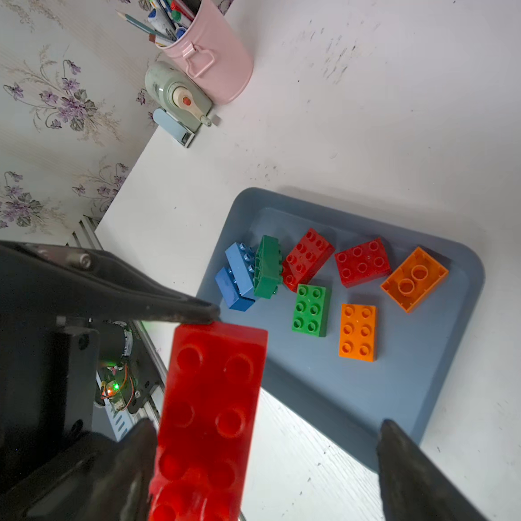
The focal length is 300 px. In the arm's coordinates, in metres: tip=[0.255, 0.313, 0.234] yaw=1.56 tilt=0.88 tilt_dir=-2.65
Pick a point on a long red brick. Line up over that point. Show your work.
Long red brick: at (213, 415)
Where the gripper would land: (382, 384)
Offset right in the image ~ -0.020 m
Offset up in the image ~ 0.003 m
Image right, in the arm's axes = (cos(yaw), sin(yaw)) = (cos(1.56), sin(1.56)) = (0.011, 1.000)
Image up, in the arm's axes = (-sin(yaw), cos(yaw)) = (-1.000, 0.011)
Move = offset right * image right + offset up * image up = -0.020 * (0.011, 1.000) + 0.003 * (-1.000, 0.011) = (-0.003, -0.020) m
Target = tip + move = (0.255, 0.313) + (-0.003, -0.020) = (0.252, 0.293) m
Distance to move = sqrt((-0.003)**2 + (-0.020)**2) = 0.02022 m
Lined up before moving (within 0.02 m)? 0.02022 >= 0.02, so no
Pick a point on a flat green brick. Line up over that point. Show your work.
Flat green brick: at (310, 309)
Where the gripper would land: (382, 384)
Offset right in the image ~ -0.061 m
Offset up in the image ~ 0.067 m
Image right, in the arm's axes = (cos(yaw), sin(yaw)) = (cos(1.56), sin(1.56)) = (0.011, 1.000)
Image up, in the arm's axes = (-sin(yaw), cos(yaw)) = (-1.000, 0.011)
Move = offset right * image right + offset up * image up = -0.061 * (0.011, 1.000) + 0.067 * (-1.000, 0.011) = (-0.068, -0.060) m
Target = tip + move = (0.255, 0.313) + (-0.068, -0.060) = (0.187, 0.253) m
Distance to move = sqrt((-0.068)**2 + (-0.060)**2) = 0.091 m
Lined up before moving (within 0.02 m)? 0.091 >= 0.02, so no
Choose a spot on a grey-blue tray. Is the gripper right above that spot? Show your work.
Grey-blue tray: at (338, 396)
Where the gripper would land: (382, 384)
Offset right in the image ~ -0.043 m
Offset up in the image ~ -0.013 m
Image right, in the arm's axes = (cos(yaw), sin(yaw)) = (cos(1.56), sin(1.56)) = (0.011, 1.000)
Image up, in the arm's axes = (-sin(yaw), cos(yaw)) = (-1.000, 0.011)
Move = offset right * image right + offset up * image up = -0.043 * (0.011, 1.000) + (-0.013) * (-1.000, 0.011) = (0.013, -0.043) m
Target = tip + move = (0.255, 0.313) + (0.013, -0.043) = (0.268, 0.270) m
Distance to move = sqrt(0.013**2 + (-0.043)**2) = 0.045 m
Lined up (within 0.02 m)? 0.045 >= 0.02, so no
